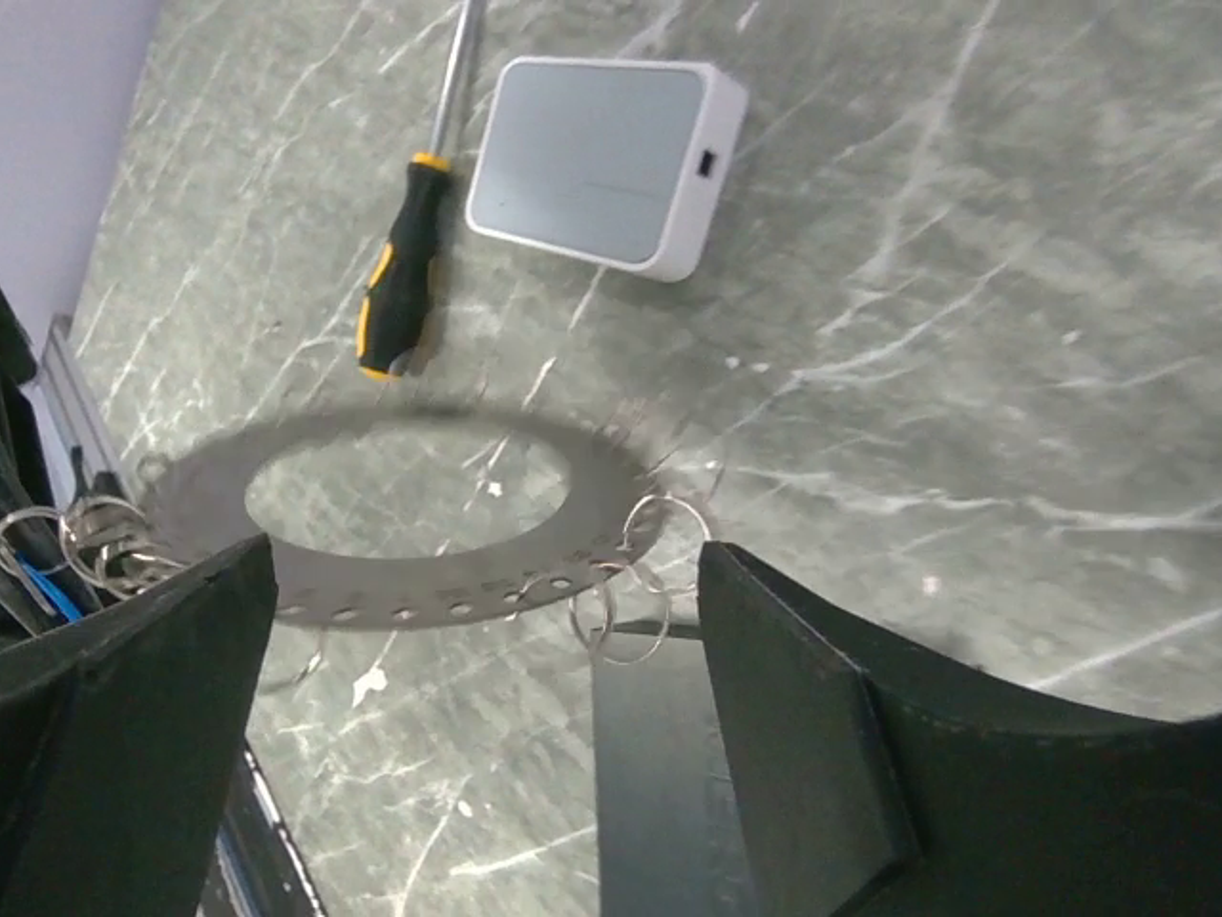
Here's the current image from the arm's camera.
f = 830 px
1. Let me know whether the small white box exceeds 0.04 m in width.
Yep
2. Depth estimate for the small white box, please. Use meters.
0.291 m
